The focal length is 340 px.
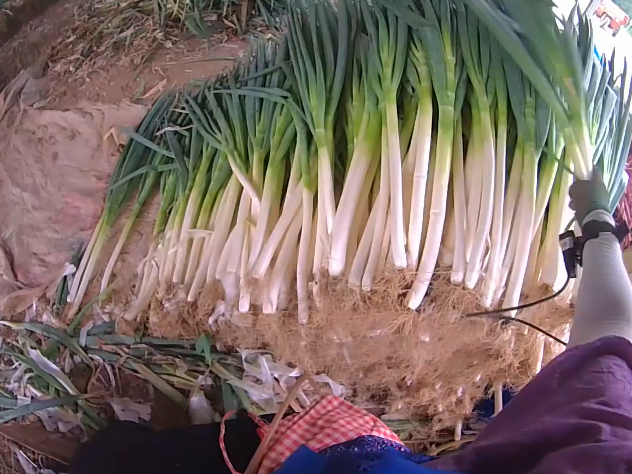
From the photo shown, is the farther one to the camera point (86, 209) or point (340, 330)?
point (86, 209)

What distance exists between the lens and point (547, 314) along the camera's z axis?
0.488 metres

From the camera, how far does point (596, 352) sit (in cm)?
20.5

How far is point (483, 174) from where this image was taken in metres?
0.553

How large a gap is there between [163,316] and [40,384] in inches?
19.58

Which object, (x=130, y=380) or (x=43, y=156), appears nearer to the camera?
(x=130, y=380)

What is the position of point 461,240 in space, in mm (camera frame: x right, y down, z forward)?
(240, 1, 520)

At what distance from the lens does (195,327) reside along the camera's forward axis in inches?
30.12

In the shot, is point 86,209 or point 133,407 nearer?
point 133,407

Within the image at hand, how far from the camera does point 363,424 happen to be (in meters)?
0.450

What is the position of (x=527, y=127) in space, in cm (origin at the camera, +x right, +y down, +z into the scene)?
(40.5, -23.0, 54.1)

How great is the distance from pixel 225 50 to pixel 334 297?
146.2 cm

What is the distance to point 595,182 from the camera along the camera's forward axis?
1.398 feet

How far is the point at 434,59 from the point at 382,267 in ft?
1.364

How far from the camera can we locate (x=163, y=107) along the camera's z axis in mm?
1200

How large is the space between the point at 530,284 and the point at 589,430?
0.466 m

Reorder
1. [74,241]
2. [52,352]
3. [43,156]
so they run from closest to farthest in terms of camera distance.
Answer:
[52,352]
[74,241]
[43,156]

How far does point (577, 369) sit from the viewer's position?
205mm

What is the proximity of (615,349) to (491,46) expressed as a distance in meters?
0.663

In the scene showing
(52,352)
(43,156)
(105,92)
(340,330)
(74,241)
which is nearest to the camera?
(340,330)

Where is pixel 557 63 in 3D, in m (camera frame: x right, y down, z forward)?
(0.430, -0.341, 0.437)

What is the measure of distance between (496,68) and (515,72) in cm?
4.0

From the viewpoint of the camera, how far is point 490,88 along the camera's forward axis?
567mm
